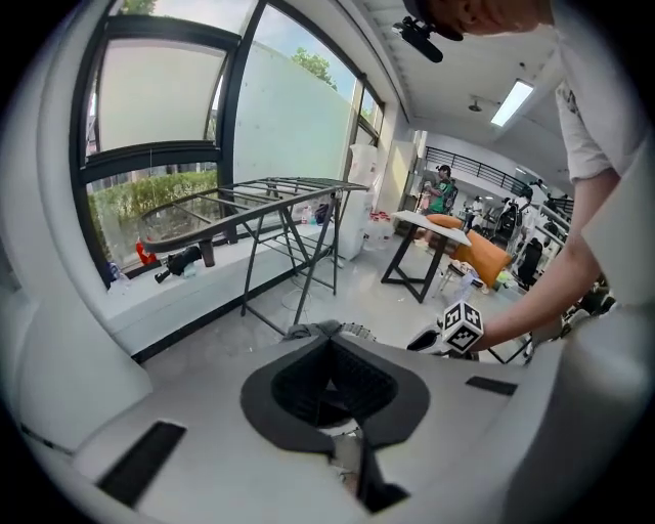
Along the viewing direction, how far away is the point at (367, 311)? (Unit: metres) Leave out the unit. 1.2
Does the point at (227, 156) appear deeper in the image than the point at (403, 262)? Nope.
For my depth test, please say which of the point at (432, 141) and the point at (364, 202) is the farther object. point at (432, 141)
